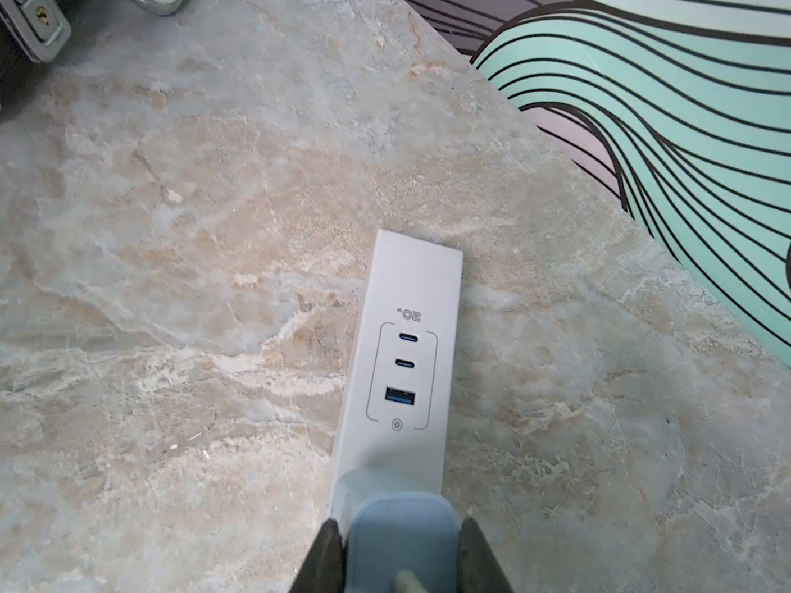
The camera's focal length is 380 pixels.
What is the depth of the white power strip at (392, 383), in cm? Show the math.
Actual size ≈ 4.6 cm
Edges: (346, 379), (450, 389)
Size in pixels = √((450 - 346)² + (389 - 379)²) = 104 px
Distance = focal length · actual size / size in pixels = 380 · 4.6 / 104 = 16.8 cm
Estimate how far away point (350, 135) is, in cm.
23.0
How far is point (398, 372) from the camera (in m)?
0.166
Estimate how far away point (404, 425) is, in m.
0.159
